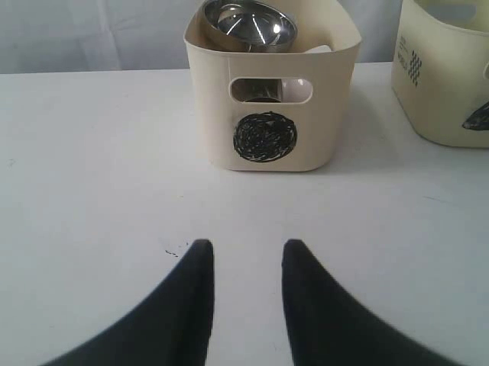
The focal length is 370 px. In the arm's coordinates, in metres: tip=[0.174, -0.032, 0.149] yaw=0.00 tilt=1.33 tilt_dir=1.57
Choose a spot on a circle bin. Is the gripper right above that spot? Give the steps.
Circle bin: at (215, 114)
Going straight down, the gripper lands: below the picture
Gap right in the picture ≈ -0.028 m
Gap up in the picture ≈ 0.254 m
Picture right, in the arm's axes = (cos(yaw), sin(yaw)) = (cos(0.00), sin(0.00)) = (1.000, 0.000)
Picture up, in the arm's axes = (-sin(yaw), cos(yaw)) = (0.000, 1.000)
Move = gap right · picture right + gap up · picture up = -0.028 · (1.000, 0.000) + 0.254 · (0.000, 1.000) = (-0.028, 0.254) m
New position = tip + move = (0.174, -0.032) + (-0.028, 0.254) = (0.146, 0.222) m
Length of the move = √((-0.028)² + 0.254²) = 0.256 m
Lined up (within 0.02 m)? 0.256 ≥ 0.02, so no
